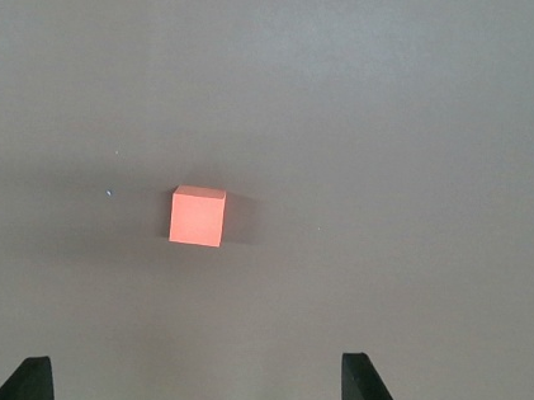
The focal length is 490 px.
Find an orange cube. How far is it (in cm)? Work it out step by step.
Position in the image: (197, 213)
Opposite edges: (194, 243), (200, 189)
Size in the image = √((200 - 194)² + (243 - 189)²) = 54 px
Physical size ≈ 6.7 cm
Distance from the camera = focal length × physical size / size in the image = 490 × 6.7 / 54 = 60.8 cm
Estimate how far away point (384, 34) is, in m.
0.601
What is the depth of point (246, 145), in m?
0.634
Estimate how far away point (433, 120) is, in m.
0.618
